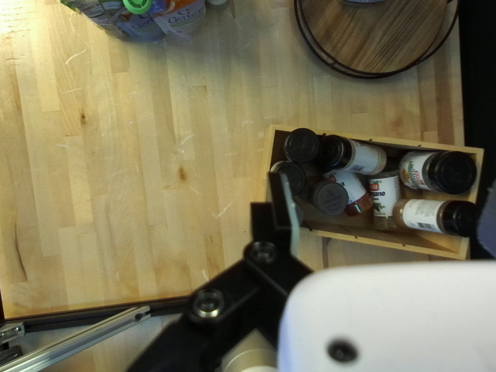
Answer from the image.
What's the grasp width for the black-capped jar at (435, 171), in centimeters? 5.2
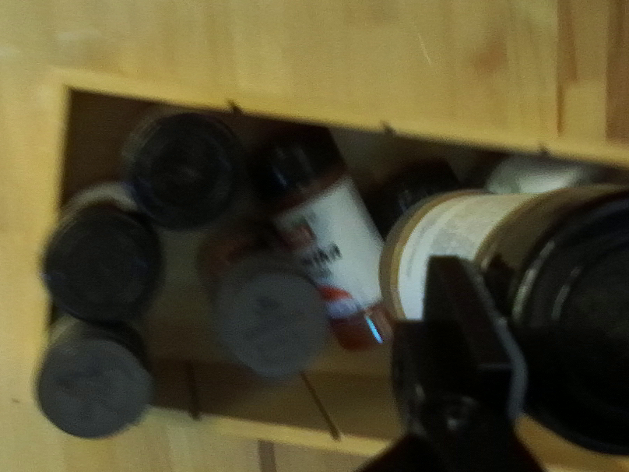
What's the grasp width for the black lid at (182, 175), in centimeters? 4.2
